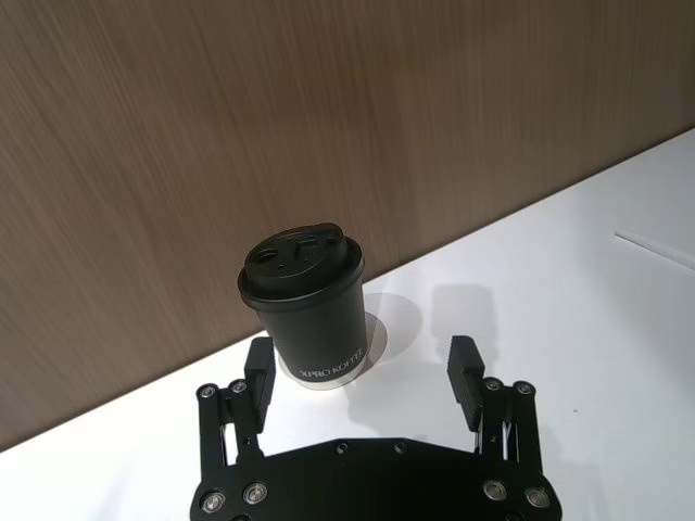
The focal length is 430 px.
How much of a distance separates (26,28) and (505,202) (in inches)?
17.62

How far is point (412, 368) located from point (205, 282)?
0.607 feet

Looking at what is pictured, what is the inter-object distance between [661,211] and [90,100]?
1.709 ft

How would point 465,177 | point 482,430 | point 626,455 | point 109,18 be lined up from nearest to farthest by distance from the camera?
1. point 482,430
2. point 626,455
3. point 109,18
4. point 465,177

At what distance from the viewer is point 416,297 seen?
15.47 inches

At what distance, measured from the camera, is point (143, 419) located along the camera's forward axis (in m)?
0.335

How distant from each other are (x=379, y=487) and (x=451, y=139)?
0.373 metres

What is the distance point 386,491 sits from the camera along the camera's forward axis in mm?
108

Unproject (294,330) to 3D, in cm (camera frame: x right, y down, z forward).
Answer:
(-3.4, 4.4, 27.9)

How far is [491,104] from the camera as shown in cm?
42.8

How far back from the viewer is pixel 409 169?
1.358 ft

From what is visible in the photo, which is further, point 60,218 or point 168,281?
point 168,281

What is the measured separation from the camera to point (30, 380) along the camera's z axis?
329 mm

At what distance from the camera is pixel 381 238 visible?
1.406ft

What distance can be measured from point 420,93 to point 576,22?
0.649 ft

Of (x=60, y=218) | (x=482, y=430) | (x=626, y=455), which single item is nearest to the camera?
(x=482, y=430)

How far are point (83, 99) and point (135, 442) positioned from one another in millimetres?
244

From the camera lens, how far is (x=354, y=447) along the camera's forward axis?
0.396ft

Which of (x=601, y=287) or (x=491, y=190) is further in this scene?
(x=491, y=190)

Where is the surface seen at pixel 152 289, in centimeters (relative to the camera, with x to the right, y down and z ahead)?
(-15.7, 2.2, 34.5)

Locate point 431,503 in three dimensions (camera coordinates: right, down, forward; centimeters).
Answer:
(2.1, 5.9, 10.5)

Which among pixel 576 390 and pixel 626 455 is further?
pixel 576 390

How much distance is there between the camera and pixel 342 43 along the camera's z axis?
339 millimetres
